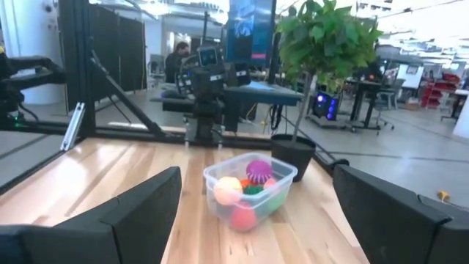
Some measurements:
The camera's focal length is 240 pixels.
Input: Is it a move to the right to line the TCP up with the spiky purple ball? Return JSON.
Output: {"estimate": true}
Input: What is the remaining forward travel for the fingers to reach the spiky purple ball in inches? Round it. Return JSON.
Output: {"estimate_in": 13}
